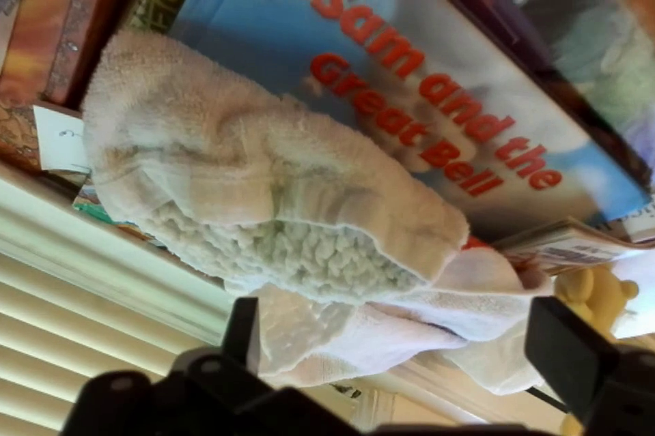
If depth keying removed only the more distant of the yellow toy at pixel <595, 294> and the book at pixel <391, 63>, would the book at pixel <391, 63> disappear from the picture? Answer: no
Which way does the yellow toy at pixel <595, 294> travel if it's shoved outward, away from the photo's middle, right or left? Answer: right
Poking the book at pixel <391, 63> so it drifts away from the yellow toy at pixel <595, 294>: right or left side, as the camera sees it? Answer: right
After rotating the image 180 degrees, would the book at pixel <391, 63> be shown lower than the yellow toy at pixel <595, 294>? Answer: yes
